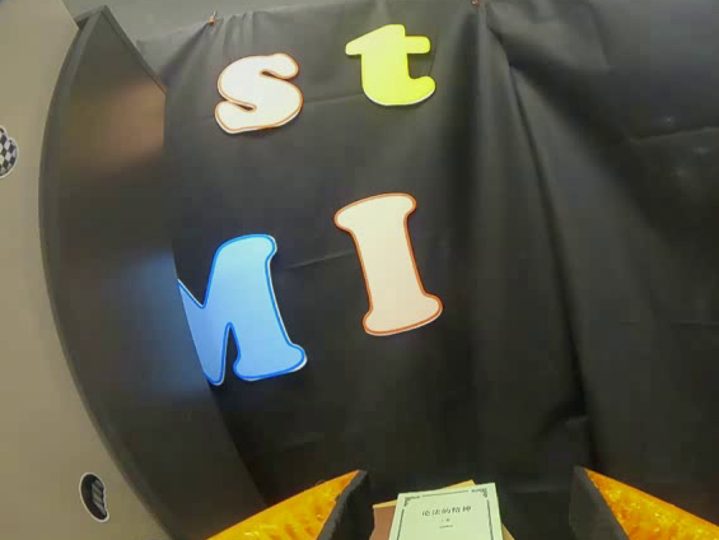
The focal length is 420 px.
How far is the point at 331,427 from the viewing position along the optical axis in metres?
0.799

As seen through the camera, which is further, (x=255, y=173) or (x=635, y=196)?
(x=255, y=173)

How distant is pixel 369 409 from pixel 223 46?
101.9 cm

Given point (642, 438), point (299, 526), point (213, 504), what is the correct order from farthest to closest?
point (642, 438), point (213, 504), point (299, 526)

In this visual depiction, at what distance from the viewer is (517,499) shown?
0.775m

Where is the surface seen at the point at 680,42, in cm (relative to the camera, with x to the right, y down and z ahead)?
(52.1, -50.5, 44.9)

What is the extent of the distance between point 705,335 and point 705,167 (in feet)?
1.093

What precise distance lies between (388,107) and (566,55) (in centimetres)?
42.7

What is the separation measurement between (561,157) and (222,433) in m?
0.854

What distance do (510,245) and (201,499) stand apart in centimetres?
75.4

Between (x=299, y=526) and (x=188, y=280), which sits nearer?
(x=299, y=526)

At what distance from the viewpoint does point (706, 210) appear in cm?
47.3

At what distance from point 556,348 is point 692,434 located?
35.0 centimetres

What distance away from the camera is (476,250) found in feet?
2.724

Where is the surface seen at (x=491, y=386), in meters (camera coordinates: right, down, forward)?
(0.279, 0.286, 0.801)

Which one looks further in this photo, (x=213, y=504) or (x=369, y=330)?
(x=369, y=330)

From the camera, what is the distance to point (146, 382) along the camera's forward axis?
1.357 ft

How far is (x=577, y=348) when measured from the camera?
696mm

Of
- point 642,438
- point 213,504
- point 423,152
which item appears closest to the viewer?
point 213,504

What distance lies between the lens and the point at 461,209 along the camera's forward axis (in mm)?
852

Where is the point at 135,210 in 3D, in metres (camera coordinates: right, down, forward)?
(-0.306, -0.094, 0.480)

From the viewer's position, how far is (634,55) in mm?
545

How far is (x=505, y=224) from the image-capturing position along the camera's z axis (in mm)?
797
